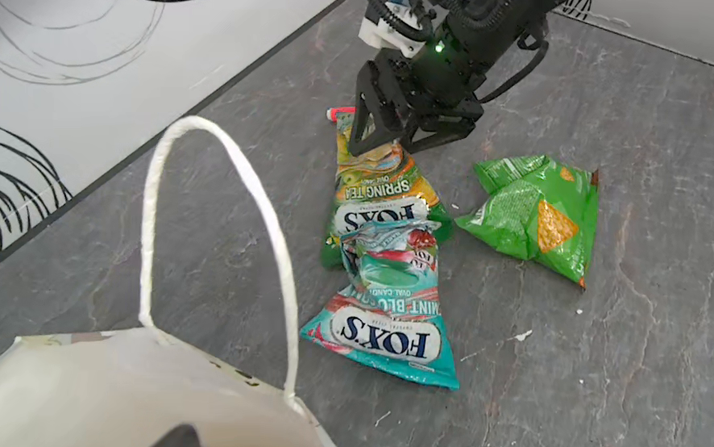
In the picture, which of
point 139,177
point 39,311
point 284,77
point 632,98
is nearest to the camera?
point 632,98

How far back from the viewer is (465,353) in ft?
1.588

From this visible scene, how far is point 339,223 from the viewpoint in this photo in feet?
1.855

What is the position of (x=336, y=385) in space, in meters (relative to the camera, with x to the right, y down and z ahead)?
(-0.012, 0.127, 0.503)

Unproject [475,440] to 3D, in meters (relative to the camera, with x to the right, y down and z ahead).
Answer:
(0.098, 0.158, 0.445)

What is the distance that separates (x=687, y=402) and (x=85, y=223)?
64.1 centimetres

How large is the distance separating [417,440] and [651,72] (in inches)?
18.72

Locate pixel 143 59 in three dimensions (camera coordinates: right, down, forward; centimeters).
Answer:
(-26.4, -20.0, 73.1)

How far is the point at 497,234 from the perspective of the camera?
1.601ft

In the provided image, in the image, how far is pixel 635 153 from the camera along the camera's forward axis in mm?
544

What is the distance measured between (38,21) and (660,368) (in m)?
0.707

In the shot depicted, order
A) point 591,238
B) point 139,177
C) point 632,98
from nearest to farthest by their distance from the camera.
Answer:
point 591,238, point 632,98, point 139,177

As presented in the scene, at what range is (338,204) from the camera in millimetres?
566

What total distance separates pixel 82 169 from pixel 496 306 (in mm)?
544

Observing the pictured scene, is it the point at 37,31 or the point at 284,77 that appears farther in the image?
the point at 284,77

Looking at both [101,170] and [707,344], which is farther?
[101,170]

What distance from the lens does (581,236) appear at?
0.474 meters

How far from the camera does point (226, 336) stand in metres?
0.561

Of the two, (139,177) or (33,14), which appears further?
(139,177)

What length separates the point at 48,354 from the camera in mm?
269

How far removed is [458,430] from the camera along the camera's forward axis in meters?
0.453

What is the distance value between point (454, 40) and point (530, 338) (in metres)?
0.250

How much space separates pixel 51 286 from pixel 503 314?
470 mm
